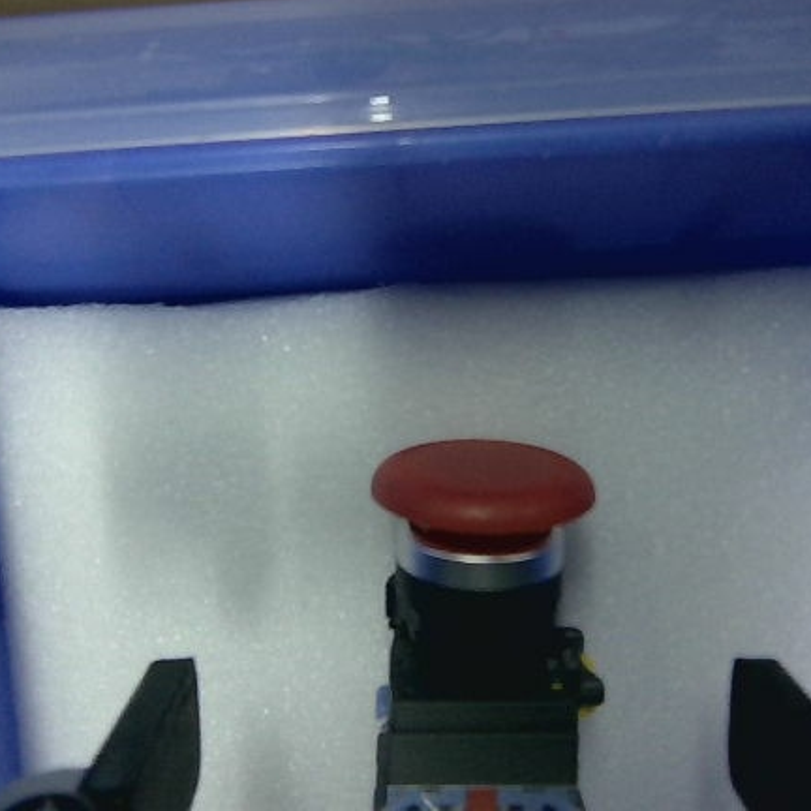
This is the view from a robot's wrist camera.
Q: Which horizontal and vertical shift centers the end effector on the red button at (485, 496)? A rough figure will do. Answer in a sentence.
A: Aiming the tool tip at the red button at (485, 496) without moving forward requires 1 mm right and 38 mm up.
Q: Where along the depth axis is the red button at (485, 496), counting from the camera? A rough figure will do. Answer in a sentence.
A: Along the camera's viewing axis, the red button at (485, 496) is 141 mm out.
